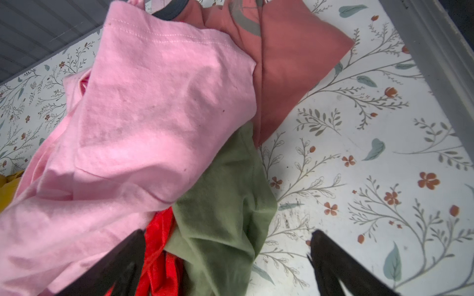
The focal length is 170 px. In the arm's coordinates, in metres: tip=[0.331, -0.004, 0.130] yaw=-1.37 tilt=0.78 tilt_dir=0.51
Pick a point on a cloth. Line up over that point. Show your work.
Cloth: at (224, 212)
Going straight down, the gripper lands at: (244, 223)
Gap right in the image ~ -0.016 m
Gap up in the image ~ 0.008 m
Image right, in the arm's axes = (cos(yaw), sin(yaw)) = (cos(-1.37), sin(-1.37)) = (0.199, -0.980)
Image up, in the arm's axes = (-sin(yaw), cos(yaw)) = (0.980, 0.199)
Move = gap right * image right + gap up * image up = -0.016 * (0.199, -0.980) + 0.008 * (0.980, 0.199) = (0.005, 0.017) m
Target = tip + move = (0.331, -0.004) + (0.005, 0.017) = (0.336, 0.013) m
Distance to move = sqrt(0.005**2 + 0.017**2) = 0.018 m
Lined up before moving (within 0.02 m)? 0.018 < 0.02, so yes
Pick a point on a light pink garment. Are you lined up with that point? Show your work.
Light pink garment: at (139, 137)
Going straight down, the gripper lands at: (244, 223)
Gap right in the image ~ -0.066 m
Gap up in the image ~ 0.061 m
Image right, in the arm's axes = (cos(yaw), sin(yaw)) = (cos(-1.37), sin(-1.37)) = (0.199, -0.980)
Image up, in the arm's axes = (-sin(yaw), cos(yaw)) = (0.980, 0.199)
Move = gap right * image right + gap up * image up = -0.066 * (0.199, -0.980) + 0.061 * (0.980, 0.199) = (0.047, 0.077) m
Target = tip + move = (0.331, -0.004) + (0.047, 0.077) = (0.378, 0.073) m
Distance to move = sqrt(0.047**2 + 0.077**2) = 0.090 m
Lined up (within 0.02 m)? 0.090 >= 0.02, so no
